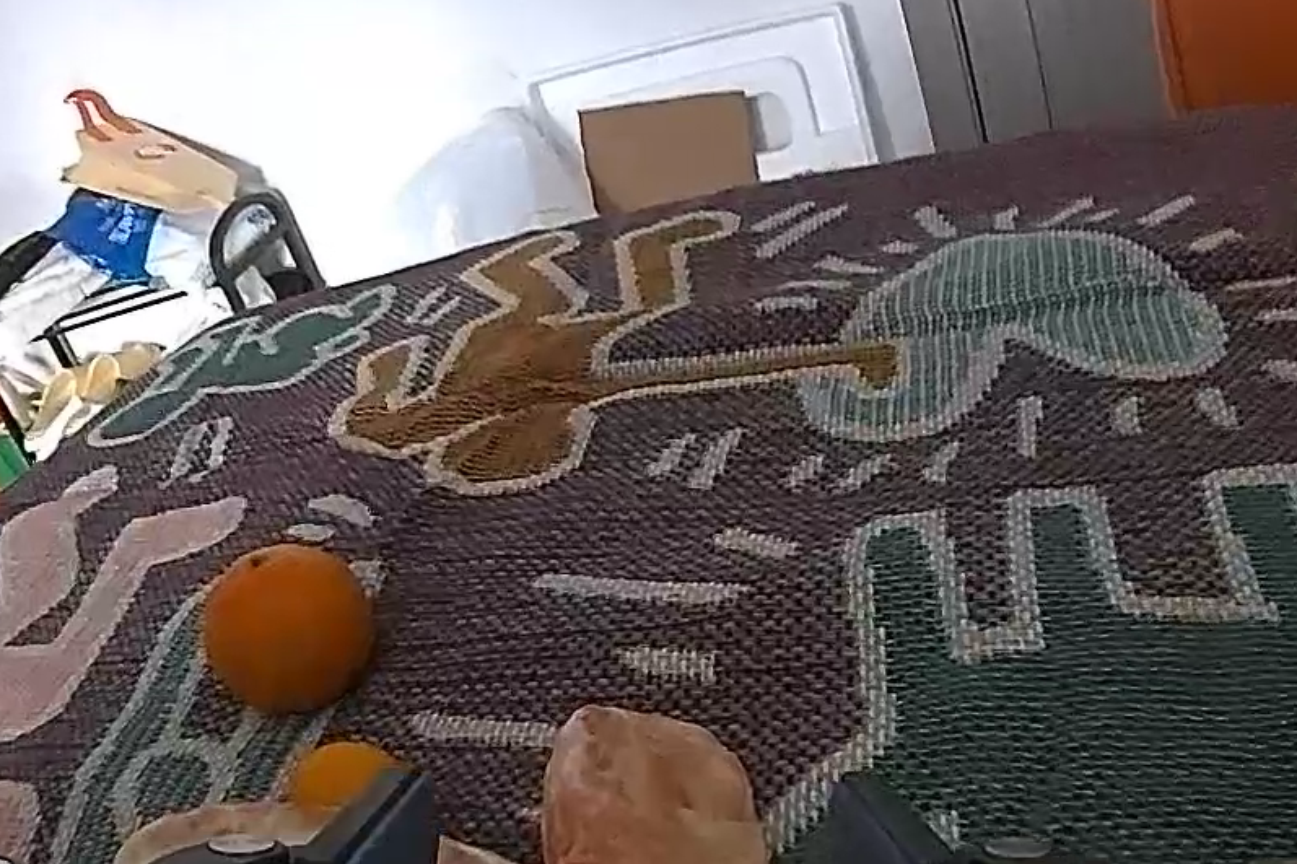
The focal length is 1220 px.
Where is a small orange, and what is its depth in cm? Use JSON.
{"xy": [287, 619], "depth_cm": 26.9}
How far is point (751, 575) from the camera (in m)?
0.265
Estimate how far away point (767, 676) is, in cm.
24.1
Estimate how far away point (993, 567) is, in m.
0.242
